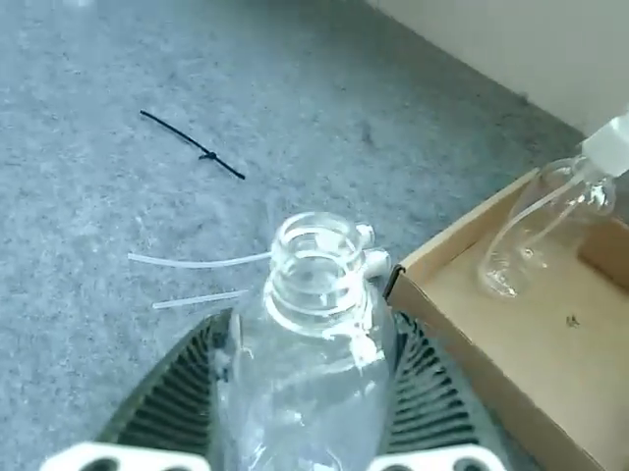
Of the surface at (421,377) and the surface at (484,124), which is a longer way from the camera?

The surface at (484,124)

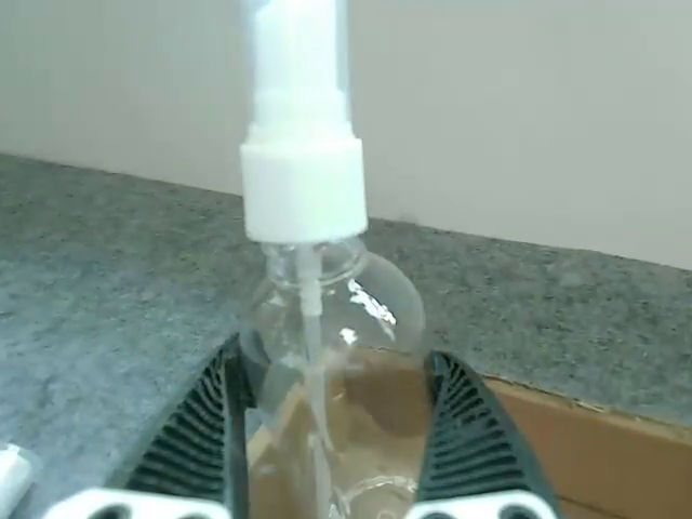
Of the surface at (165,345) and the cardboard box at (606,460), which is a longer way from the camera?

The surface at (165,345)

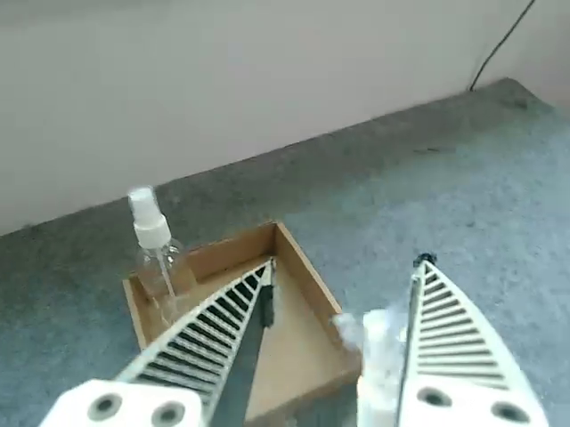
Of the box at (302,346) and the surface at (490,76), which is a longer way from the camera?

The surface at (490,76)

